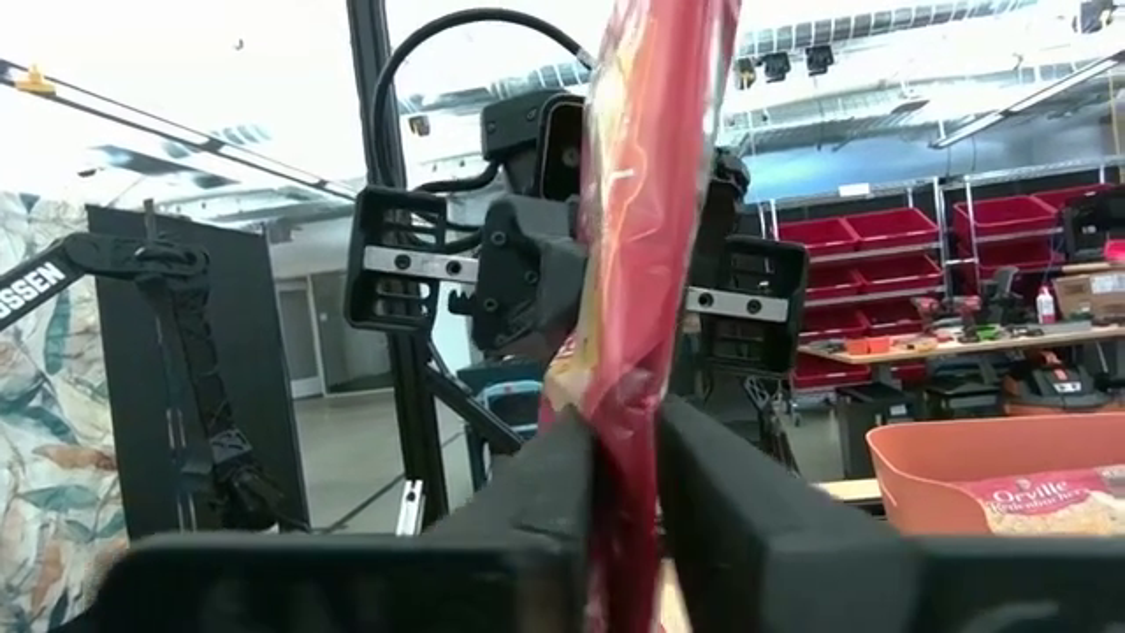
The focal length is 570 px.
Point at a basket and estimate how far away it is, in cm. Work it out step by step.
Pixel: (900, 227)
Edge pixels: (855, 233), (933, 223)
Apparent size = sqrt((933 - 855)^2 + (233 - 223)^2) = 79 px
True size ≈ 52.5 cm
Distance from the camera = focal length * true size / apparent size = 570 * 52.5 / 79 = 378.8 cm
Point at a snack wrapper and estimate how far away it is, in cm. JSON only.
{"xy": [658, 85], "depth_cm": 8.4}
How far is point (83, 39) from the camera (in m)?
3.221
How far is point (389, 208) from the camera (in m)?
0.223
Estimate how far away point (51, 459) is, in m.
1.880
